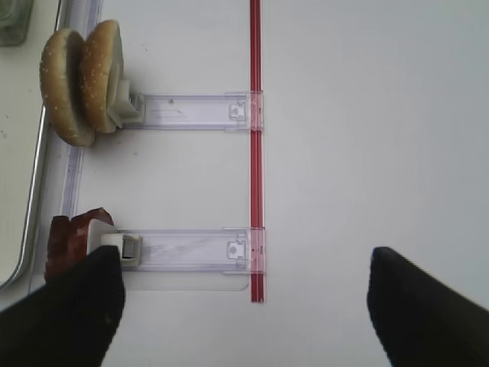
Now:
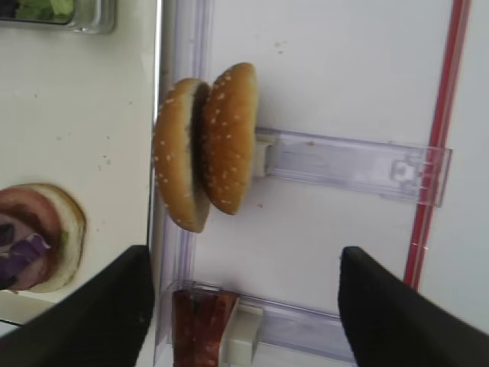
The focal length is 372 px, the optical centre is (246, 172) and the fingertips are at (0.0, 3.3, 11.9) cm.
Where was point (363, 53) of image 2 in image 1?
[201, 44]
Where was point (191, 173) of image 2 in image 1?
[66, 64]
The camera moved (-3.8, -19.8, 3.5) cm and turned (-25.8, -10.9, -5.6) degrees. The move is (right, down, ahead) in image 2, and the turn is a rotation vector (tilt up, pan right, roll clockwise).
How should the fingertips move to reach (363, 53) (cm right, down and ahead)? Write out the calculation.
In image 1: (201, 44)
Lens distortion: small
Without the rotation = (201, 44) rotated by (25.8, 10.9, 5.6) degrees = (297, -198)
Parallax in y = -198 - 53 = -251 px
Pixels from centre = -198 - 172 = -370 px
Depth = (focal length * move down - pixels from centre * move ahead) / parallax = (372 * (-19.8) - (-370) * 3.5) / (-251) = (-7365.6 - (-1295)) / (-251) = -6070.6 / (-251) = 24.2 cm
Right of the camera ~ 7.5 cm
Down from the camera ~ -7.6 cm
From the fingertips = (right, down, depth) - fingertips = (7.5, -7.6, 24.2) - (0.0, 3.3, 11.9) = (7.5, -10.9, 12.3) cm
Would closing now pinch that exact spot? no
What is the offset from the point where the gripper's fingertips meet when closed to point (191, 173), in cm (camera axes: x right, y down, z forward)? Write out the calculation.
In image 1: (66, 64)
Lens distortion: small
Without the rotation = (66, 64) rotated by (25.8, 10.9, 5.6) degrees = (133, -162)
Parallax in y = -162 - 173 = -335 px
Pixels from centre = -162 - 172 = -334 px
Depth = (focal length * move down - pixels from centre * move ahead) / parallax = (372 * (-19.8) - (-334) * 3.5) / (-335) = (-7365.6 - (-1169)) / (-335) = -6196.6 / (-335) = 18.5 cm
Right of the camera = (x - centre x) * depth / focal length = (191 - 246) * 18.5 / 372 = -2.7 cm
Down from the camera = (y - centre y) * depth / focal length = (173 - 172) * 18.5 / 372 = 0.0 cm
From the fingertips = (right, down, depth) - fingertips = (-2.7, 0.0, 18.5) - (0.0, 3.3, 11.9) = (-2.7, -3.3, 6.6) cm
Would closing now pinch that exact spot? no
